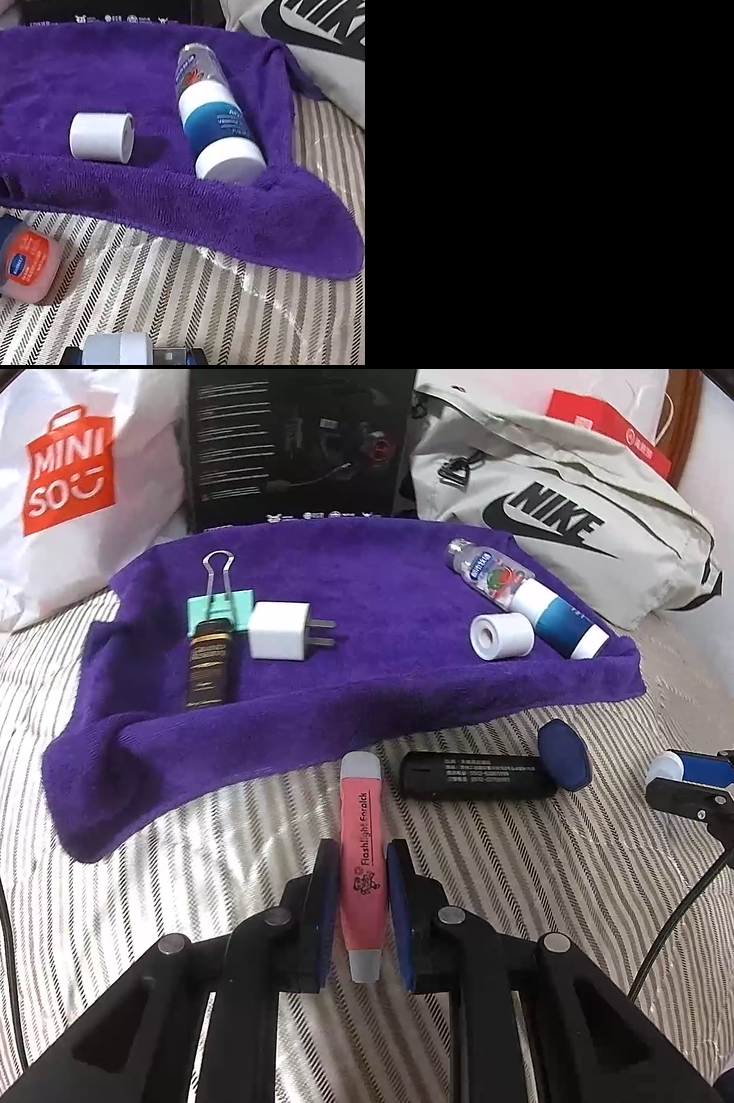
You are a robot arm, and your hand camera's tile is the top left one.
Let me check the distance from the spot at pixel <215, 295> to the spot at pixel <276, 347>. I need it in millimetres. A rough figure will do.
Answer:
37
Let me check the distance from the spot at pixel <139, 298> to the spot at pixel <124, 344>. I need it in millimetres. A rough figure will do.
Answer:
49
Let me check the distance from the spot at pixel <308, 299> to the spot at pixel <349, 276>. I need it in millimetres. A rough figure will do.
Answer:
27
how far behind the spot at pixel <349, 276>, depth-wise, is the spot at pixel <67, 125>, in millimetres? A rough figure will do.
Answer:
78
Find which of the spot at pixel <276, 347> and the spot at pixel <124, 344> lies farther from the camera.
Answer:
spot at pixel <276, 347>
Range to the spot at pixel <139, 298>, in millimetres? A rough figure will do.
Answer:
148
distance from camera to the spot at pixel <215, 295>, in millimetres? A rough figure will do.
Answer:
151
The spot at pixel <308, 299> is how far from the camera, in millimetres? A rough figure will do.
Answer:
151
